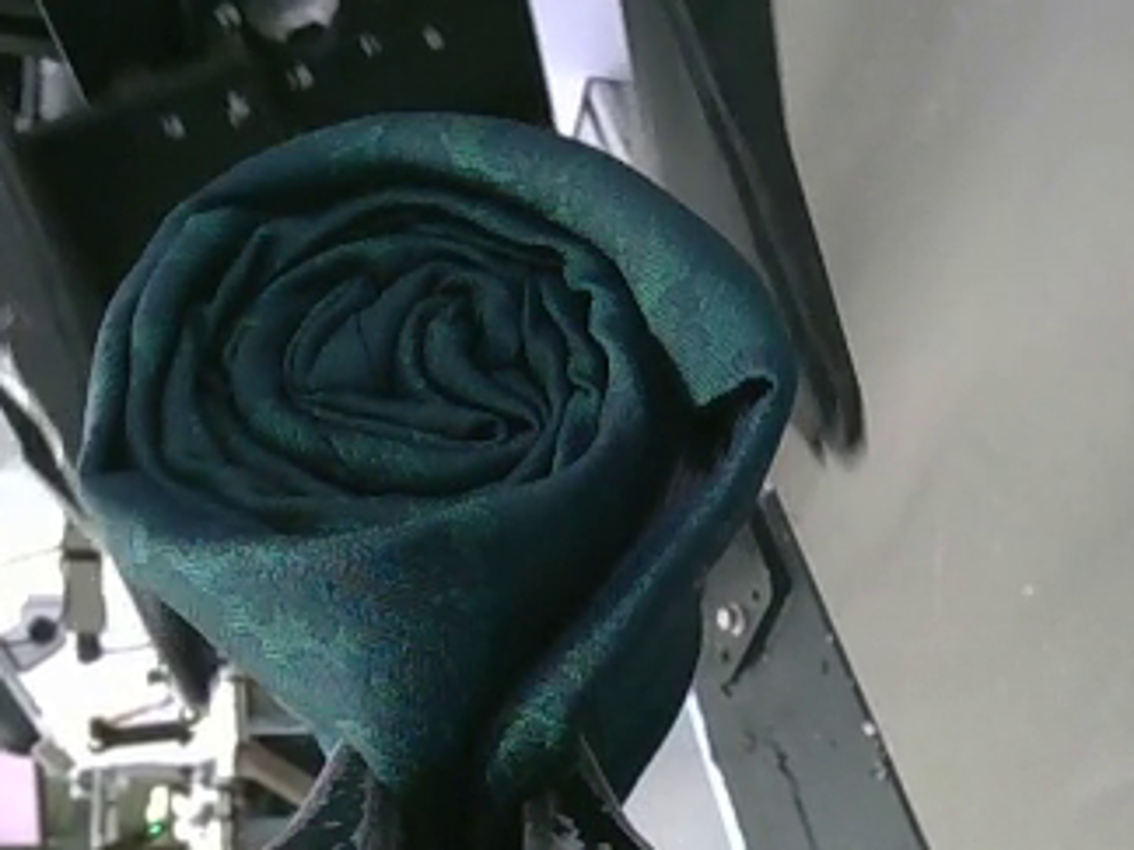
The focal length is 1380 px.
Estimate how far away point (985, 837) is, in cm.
43.9
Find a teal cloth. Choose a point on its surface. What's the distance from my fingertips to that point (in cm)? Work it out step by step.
Where the fingertips would meet: at (476, 737), depth ≈ 14.9 cm
Teal cloth: at (446, 390), depth ≈ 13.6 cm
Ahead = object depth − fingertip depth = 13.6 − 14.9 = -1.3 cm
Right of the fingertips ≈ -0.3 cm
Down from the fingertips ≈ -3.6 cm
Total distance = √(ahead² + right² + down²) = √((-1.3)² + (-0.3)² + (-3.6)²) = 3.8 cm
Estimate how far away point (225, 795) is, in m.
3.656
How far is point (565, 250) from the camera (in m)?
0.137
